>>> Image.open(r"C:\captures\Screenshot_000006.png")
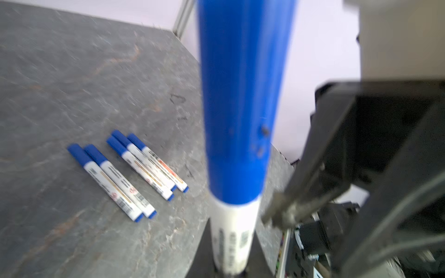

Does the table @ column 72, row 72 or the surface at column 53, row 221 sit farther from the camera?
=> The table @ column 72, row 72
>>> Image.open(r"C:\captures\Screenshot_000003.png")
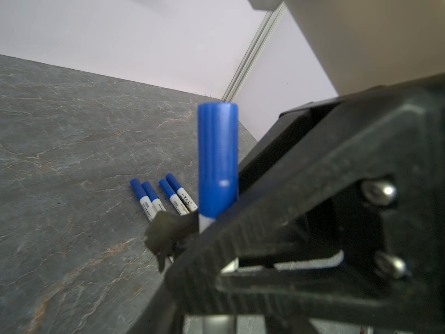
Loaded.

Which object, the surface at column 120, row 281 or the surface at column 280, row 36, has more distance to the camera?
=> The surface at column 280, row 36
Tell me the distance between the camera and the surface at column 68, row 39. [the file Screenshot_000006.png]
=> 32.5 cm
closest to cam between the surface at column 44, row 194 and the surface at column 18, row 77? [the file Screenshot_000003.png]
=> The surface at column 44, row 194
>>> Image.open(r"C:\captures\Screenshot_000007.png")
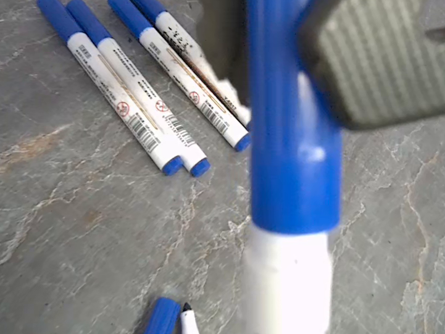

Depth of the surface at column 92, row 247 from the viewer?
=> 23.1 cm
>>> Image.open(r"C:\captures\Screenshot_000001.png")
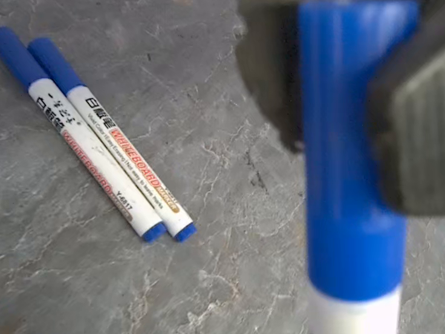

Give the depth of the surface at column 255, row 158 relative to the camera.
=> 32.0 cm
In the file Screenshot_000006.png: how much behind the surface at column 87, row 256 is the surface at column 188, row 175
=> 13.3 cm
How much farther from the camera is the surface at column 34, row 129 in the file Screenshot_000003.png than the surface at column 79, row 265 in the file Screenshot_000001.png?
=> 3.7 cm
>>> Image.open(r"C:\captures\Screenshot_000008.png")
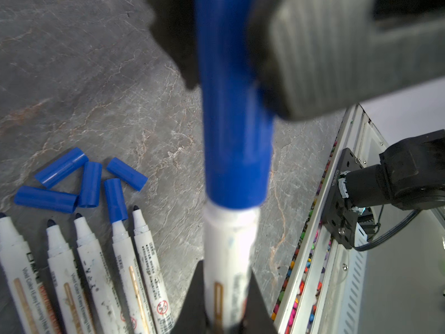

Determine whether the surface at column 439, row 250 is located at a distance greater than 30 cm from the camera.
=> Yes
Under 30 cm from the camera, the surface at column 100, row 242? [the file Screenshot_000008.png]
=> Yes
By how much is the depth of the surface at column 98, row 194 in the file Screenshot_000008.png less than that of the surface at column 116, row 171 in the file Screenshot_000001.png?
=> 10.3 cm
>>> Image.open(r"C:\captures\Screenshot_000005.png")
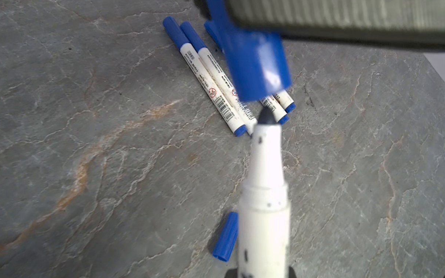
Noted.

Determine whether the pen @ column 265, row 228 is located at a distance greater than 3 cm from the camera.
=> Yes
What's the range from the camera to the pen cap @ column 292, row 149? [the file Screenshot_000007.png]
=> 5.3 cm
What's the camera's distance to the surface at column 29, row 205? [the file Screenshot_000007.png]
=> 23.0 cm
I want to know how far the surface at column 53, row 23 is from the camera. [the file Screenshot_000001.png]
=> 30.1 cm
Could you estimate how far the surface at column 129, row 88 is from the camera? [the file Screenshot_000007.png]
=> 26.8 cm
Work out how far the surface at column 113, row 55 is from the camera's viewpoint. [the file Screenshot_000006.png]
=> 37.3 cm
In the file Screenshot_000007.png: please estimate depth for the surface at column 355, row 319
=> 26.6 cm
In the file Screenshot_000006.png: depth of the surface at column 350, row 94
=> 9.3 cm
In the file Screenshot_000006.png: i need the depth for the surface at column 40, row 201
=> 18.2 cm
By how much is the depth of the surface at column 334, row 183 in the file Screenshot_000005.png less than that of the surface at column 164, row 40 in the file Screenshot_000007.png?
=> 5.0 cm
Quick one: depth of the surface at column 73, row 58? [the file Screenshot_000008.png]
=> 18.0 cm
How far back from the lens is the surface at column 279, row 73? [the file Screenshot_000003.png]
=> 68.3 cm
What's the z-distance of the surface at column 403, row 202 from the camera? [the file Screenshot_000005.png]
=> 27.8 cm
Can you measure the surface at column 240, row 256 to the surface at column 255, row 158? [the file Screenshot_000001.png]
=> 7.6 cm
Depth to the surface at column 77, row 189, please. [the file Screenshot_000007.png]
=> 24.2 cm
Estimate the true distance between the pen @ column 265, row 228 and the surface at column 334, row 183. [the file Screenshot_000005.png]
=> 23.0 cm
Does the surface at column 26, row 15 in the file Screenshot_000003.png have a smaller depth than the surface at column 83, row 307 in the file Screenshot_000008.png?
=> No
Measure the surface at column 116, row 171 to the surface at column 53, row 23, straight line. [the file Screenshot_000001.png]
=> 10.8 cm
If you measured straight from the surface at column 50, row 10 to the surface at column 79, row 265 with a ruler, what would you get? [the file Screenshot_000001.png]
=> 16.0 cm
